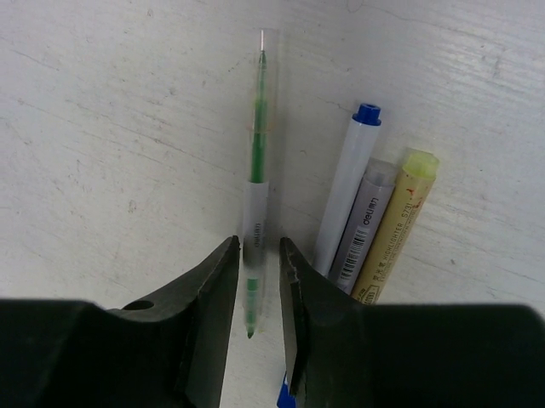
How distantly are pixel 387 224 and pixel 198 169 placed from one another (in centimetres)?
8.0

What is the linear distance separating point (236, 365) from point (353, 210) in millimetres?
132

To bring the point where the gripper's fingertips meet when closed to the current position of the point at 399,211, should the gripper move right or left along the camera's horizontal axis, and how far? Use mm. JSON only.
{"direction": "right", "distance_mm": 51}

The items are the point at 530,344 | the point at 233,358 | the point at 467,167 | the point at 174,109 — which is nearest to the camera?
the point at 530,344

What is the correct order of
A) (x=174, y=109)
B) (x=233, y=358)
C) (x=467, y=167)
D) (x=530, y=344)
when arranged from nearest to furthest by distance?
(x=530, y=344), (x=467, y=167), (x=174, y=109), (x=233, y=358)

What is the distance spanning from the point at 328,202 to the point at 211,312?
0.061 meters

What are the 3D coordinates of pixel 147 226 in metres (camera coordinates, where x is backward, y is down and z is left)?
(-0.167, 0.009, 0.063)

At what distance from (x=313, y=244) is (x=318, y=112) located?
0.056 meters

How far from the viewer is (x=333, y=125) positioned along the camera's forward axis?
11.9 centimetres

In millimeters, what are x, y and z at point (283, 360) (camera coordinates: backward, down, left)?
(-186, 85, -6)

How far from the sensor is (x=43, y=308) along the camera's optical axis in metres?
0.034

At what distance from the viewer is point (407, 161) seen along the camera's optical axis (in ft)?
0.377

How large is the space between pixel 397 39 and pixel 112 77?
108 millimetres

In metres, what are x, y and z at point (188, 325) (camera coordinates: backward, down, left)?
(-0.067, 0.024, 0.017)

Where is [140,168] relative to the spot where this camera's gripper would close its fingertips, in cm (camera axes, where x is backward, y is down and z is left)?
(-0.2, -3.5, 5.4)

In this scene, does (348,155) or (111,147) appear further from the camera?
(111,147)

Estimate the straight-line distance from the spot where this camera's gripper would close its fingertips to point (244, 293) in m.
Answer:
0.030

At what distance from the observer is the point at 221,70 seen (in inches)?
4.75

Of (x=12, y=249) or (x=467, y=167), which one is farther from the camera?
(x=12, y=249)

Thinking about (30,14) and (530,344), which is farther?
(30,14)

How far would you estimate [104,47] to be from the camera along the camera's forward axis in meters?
0.129

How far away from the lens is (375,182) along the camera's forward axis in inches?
4.61

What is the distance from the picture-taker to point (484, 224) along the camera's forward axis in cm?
12.0

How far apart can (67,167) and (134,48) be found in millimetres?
74

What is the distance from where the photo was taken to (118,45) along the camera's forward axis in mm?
127

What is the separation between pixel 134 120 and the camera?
5.55 inches

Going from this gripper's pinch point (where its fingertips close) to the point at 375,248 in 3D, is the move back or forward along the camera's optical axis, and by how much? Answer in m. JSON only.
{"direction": "back", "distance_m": 0.022}
